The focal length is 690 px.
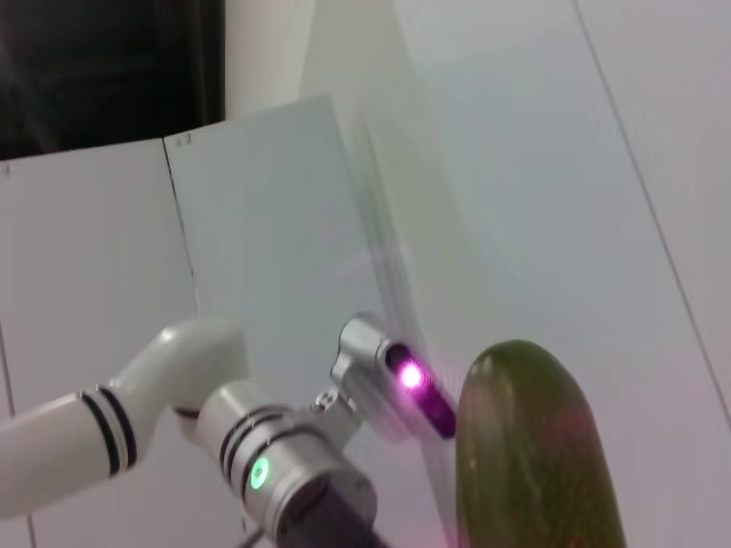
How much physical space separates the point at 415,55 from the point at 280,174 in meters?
0.43

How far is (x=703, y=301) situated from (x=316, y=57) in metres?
1.00

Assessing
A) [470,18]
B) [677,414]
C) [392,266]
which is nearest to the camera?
[677,414]

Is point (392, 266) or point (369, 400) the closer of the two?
point (369, 400)

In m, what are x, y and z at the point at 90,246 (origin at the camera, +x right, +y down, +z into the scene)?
(-0.520, -0.056, 1.284)

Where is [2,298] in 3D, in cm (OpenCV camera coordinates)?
(-68.0, 4.1, 128.4)

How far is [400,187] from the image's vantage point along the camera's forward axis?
1.07 meters

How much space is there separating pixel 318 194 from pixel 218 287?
250mm

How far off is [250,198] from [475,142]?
580mm

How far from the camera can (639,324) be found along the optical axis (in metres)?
0.59

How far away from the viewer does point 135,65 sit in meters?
2.91

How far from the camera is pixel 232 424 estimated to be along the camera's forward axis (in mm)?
446

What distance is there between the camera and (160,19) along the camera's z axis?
2.76 m

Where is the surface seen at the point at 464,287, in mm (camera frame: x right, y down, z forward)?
(121, 15, 919)

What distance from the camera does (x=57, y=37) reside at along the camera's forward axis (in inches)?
106.70

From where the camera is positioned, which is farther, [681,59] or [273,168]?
[273,168]

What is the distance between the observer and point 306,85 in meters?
1.46

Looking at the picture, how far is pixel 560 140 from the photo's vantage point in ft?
2.11

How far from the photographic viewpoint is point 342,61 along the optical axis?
3.979 ft

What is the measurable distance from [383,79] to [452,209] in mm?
270

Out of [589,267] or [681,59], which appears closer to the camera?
[681,59]

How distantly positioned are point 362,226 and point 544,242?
0.58 meters

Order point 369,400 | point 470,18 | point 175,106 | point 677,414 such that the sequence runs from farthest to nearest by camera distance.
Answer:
1. point 175,106
2. point 470,18
3. point 677,414
4. point 369,400
